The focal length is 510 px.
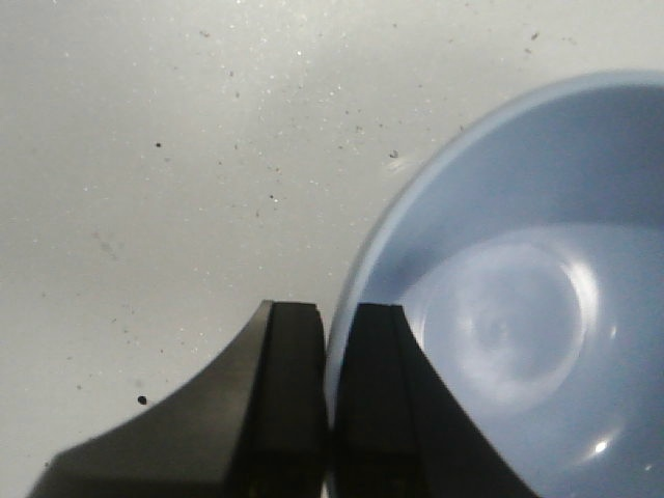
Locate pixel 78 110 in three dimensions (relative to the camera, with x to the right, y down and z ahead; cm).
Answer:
(-8.1, -3.7, 16.3)

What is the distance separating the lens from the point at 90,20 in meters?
0.162

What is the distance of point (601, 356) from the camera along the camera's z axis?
6.41 inches

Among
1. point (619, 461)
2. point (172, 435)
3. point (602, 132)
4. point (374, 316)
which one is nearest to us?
point (172, 435)

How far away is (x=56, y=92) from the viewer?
0.163 m

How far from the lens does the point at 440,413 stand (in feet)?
0.263

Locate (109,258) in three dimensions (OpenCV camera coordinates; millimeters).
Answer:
(-73, 11, 166)

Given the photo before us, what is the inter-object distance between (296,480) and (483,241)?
4.23 inches

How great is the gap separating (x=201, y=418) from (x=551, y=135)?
0.111 metres

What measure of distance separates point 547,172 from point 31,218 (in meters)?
0.159

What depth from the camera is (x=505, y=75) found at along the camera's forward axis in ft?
0.544

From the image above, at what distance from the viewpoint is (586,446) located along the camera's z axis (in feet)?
0.527

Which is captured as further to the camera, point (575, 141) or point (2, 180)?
point (2, 180)

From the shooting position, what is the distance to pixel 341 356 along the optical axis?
9.9 centimetres

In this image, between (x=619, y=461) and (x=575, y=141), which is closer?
(x=575, y=141)

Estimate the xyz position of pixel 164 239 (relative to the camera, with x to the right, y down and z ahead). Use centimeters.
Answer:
(-5.5, 0.4, 16.7)

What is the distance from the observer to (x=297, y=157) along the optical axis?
16.6 centimetres

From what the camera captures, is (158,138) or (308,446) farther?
(158,138)

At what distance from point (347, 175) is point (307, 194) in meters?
0.014

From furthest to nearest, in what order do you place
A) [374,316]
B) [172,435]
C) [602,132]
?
[602,132]
[374,316]
[172,435]

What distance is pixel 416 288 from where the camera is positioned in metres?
0.162

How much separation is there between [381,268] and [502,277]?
0.041m

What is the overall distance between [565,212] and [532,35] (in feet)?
0.192
